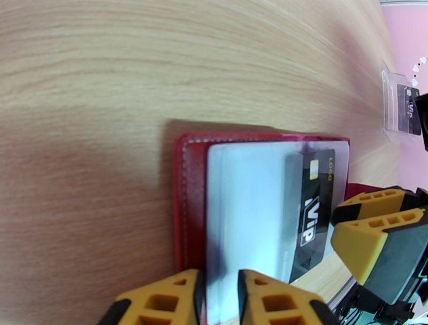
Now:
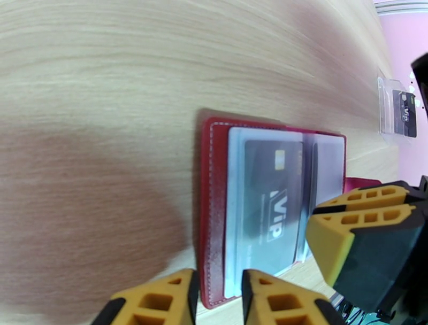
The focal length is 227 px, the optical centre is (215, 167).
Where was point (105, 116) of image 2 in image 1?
[50, 143]
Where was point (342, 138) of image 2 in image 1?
[346, 142]
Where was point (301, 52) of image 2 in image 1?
[301, 43]
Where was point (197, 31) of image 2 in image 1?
[166, 22]
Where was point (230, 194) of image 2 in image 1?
[209, 227]
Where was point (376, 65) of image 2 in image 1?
[380, 57]
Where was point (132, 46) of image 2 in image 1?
[81, 49]
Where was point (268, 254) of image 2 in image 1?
hidden
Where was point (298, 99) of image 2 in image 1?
[297, 100]
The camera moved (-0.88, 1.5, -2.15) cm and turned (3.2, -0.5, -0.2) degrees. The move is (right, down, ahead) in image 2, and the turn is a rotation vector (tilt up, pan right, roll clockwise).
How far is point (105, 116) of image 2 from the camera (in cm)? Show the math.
Match in image 1: (50, 143)
Lens distortion: too large to triangulate
Estimated depth ≈ 7.8 cm
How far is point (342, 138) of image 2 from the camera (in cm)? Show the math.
Match in image 1: (346, 142)
Lens distortion: too large to triangulate
Estimated depth ≈ 16.6 cm
